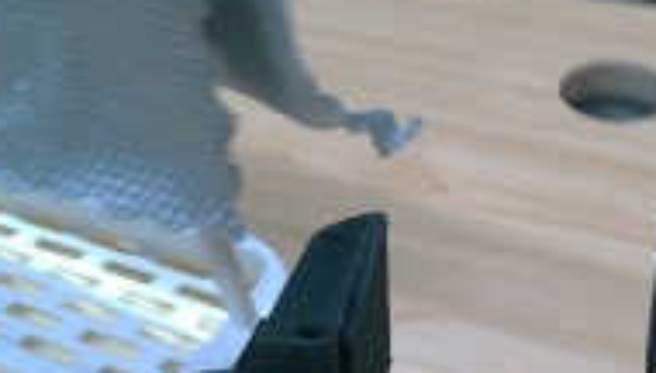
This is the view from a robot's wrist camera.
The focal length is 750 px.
The distance between the lens and pixel x=640, y=319 is 22.4 cm.
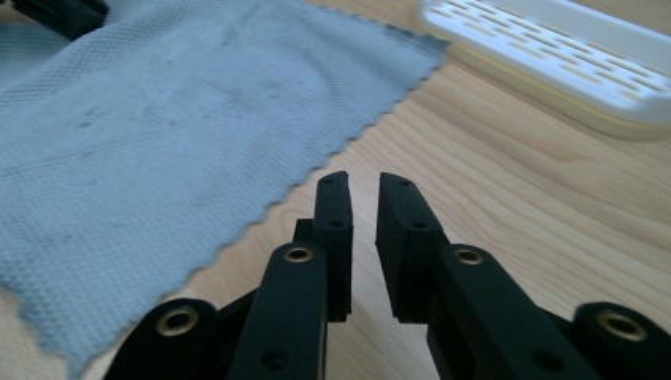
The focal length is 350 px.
The distance between the lens and pixel x=301, y=271 is 6.6 cm.
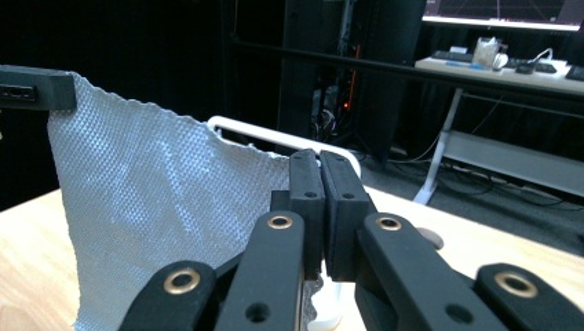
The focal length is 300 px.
The distance between the lens and pixel x=131, y=32 is 124.0 cm.
